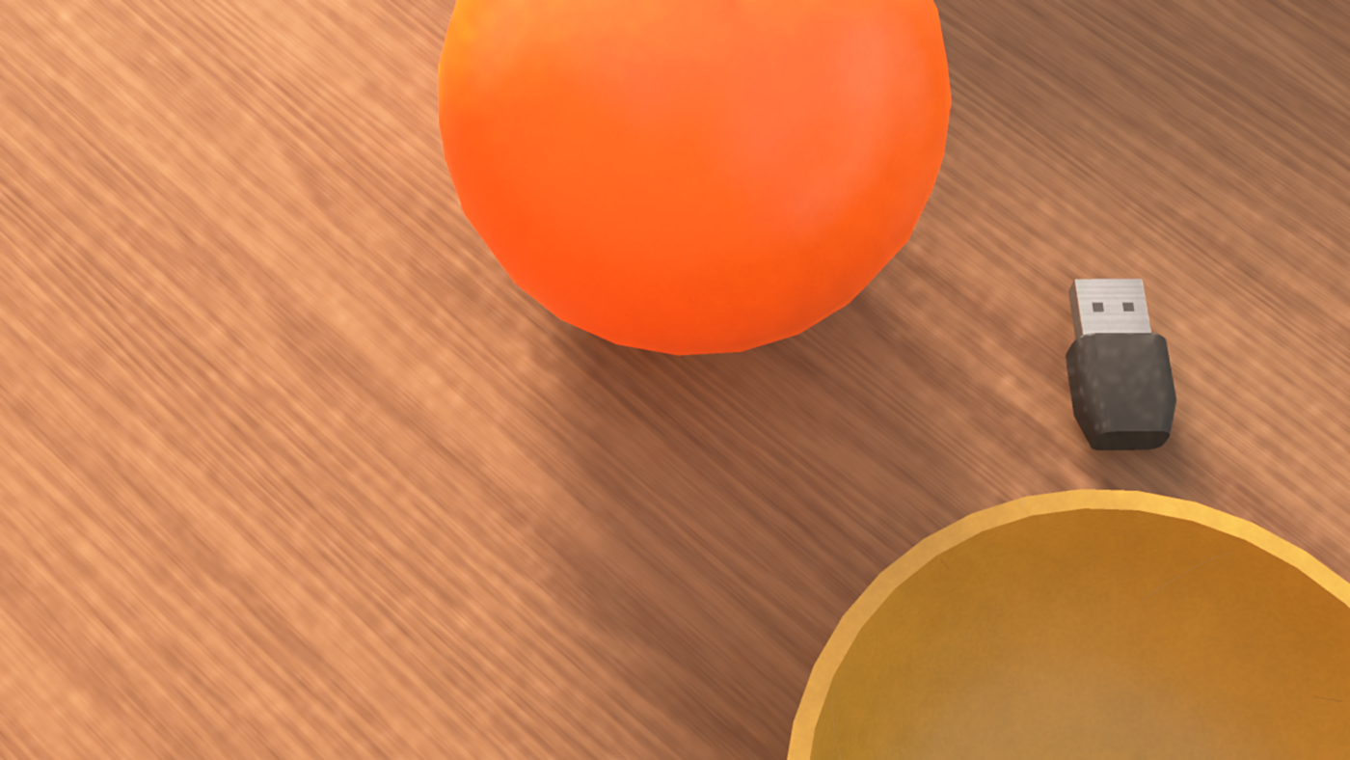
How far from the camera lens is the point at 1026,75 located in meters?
0.307

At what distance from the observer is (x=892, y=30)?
230 mm

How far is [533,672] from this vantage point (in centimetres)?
25.4

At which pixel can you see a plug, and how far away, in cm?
(1119,367), 26.9 cm

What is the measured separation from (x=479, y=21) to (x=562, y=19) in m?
0.016

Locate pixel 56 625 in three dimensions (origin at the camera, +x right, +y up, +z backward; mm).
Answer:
(-98, -39, -255)

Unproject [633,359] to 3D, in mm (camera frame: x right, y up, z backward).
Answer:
(-7, 4, -278)

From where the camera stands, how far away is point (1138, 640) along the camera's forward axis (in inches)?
9.83

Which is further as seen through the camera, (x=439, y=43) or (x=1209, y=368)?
(x=439, y=43)

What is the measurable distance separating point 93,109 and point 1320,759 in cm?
23.6

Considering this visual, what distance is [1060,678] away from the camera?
0.823 ft

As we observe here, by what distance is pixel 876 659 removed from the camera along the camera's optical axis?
23.6 cm

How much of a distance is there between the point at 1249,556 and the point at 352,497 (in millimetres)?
140

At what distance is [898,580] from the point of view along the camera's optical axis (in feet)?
0.753

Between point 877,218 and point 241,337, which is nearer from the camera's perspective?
point 877,218

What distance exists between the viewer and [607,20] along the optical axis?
0.221m

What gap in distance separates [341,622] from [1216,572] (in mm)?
135

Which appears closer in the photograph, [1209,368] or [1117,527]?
[1117,527]
